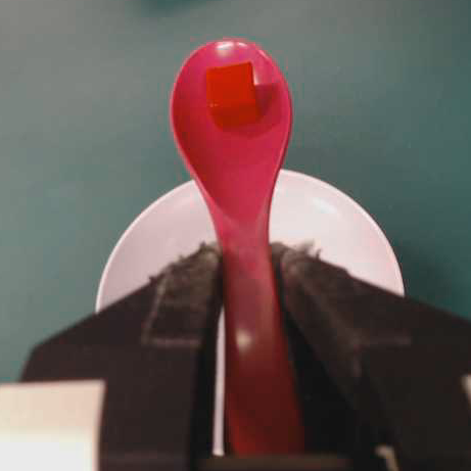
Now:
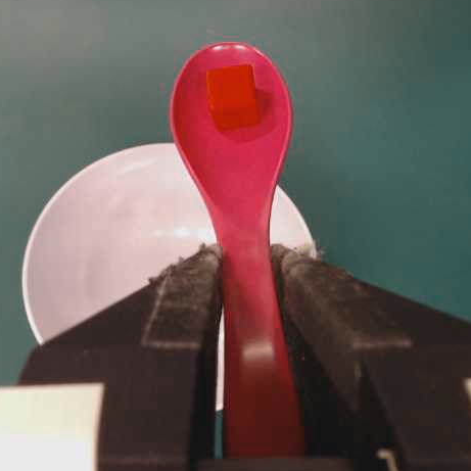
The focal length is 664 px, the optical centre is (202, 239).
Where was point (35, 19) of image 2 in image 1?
[71, 87]
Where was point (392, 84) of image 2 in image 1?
[444, 58]
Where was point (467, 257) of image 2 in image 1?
out of view
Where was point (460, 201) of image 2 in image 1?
out of view
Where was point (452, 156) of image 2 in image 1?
out of view
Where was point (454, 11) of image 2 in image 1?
out of view
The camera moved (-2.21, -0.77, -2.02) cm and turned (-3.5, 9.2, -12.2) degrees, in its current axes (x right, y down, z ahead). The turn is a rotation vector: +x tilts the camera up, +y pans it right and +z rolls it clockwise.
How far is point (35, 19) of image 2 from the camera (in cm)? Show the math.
Same point in image 1: (71, 87)
Lens distortion: small
Without the rotation = (71, 87) rotated by (3.5, -9.2, 12.2) degrees = (-4, -1)
Shift in x = -4 - 35 = -39 px
Pixels from centre = -4 - 202 = -206 px
Depth = (focal length · move right - pixels from centre · move ahead) / shift = (664 · (-2.21) - (-206) · (-2.02)) / (-39) = (-1467.44 - 416.12) / (-39) = -1883.56 / (-39) = 48.3 cm
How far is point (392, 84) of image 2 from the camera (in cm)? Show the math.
Same point in image 1: (444, 58)
Lens distortion: small
Without the rotation = (444, 58) rotated by (3.5, -9.2, 12.2) degrees = (368, 67)
Shift in x = 368 - 392 = -24 px
Pixels from centre = 368 - 202 = 166 px
Depth = (focal length · move right - pixels from centre · move ahead) / shift = (664 · (-2.21) - 166 · (-2.02)) / (-24) = (-1467.44 - (-335.32)) / (-24) = -1132.12 / (-24) = 47.2 cm
